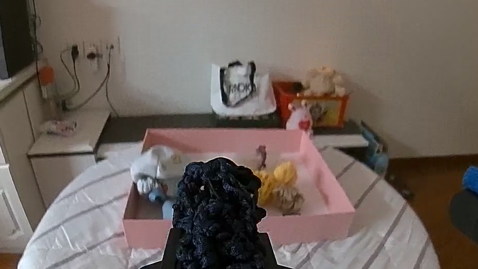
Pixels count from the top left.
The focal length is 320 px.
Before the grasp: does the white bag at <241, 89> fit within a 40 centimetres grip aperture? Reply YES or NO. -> YES
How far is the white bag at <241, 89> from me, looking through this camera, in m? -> It's 1.518 metres away.
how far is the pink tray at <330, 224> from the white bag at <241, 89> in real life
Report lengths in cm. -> Around 115.8 centimetres, point to point.
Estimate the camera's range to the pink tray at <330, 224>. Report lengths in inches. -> Close to 17.6 inches.
